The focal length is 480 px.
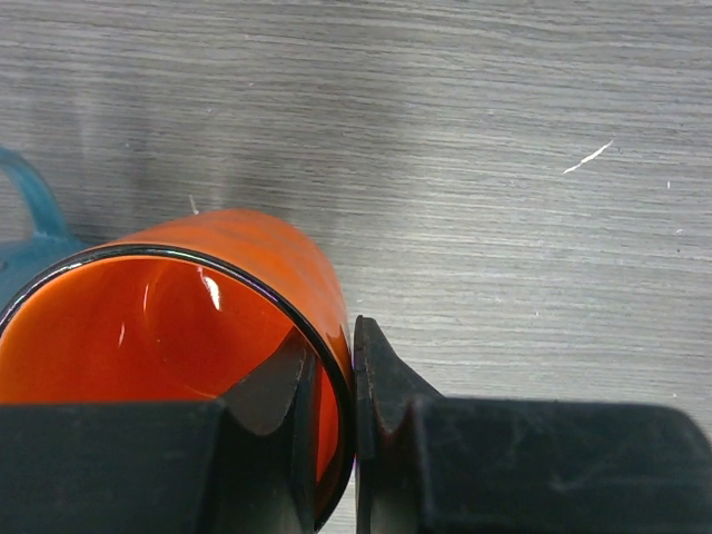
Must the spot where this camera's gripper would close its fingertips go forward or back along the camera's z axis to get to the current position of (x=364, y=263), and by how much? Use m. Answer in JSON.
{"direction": "forward", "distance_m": 0.092}

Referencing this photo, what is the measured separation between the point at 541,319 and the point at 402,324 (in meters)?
0.072

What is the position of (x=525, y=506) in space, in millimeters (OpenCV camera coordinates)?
(11, 15, 30)

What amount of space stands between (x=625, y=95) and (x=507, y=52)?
0.186 ft

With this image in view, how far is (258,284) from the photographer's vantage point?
0.346 feet

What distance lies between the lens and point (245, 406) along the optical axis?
7.9 cm

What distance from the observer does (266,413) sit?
0.075 meters

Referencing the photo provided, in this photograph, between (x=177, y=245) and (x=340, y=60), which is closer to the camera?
(x=177, y=245)

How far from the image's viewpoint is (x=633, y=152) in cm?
22.4

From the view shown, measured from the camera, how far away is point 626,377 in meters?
0.264

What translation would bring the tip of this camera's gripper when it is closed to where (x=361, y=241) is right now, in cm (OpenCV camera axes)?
(0.9, -3.1, 8.8)

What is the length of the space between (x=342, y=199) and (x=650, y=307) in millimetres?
168

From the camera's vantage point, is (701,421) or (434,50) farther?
(701,421)

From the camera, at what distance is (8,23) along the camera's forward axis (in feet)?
0.663

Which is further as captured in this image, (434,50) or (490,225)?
(490,225)

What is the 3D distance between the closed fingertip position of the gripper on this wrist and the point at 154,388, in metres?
0.067

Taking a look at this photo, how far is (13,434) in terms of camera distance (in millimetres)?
32

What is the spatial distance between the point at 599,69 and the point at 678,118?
0.044m

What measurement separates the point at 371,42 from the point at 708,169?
0.167m

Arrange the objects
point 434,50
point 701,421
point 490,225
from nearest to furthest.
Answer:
point 434,50
point 490,225
point 701,421

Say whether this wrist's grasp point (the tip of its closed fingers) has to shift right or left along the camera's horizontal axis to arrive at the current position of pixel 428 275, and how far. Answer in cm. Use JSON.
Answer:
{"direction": "right", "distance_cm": 4.3}

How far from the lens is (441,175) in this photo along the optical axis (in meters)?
0.227

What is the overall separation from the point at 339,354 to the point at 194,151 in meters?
0.149

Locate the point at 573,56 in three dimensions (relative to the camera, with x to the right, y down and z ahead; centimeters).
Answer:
(9.4, -9.1, 21.0)

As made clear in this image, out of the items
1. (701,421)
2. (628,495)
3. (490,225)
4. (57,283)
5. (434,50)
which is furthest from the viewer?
(701,421)

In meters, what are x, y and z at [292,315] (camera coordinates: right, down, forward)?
(-0.014, 0.011, 0.105)

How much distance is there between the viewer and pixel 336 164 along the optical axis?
8.83 inches
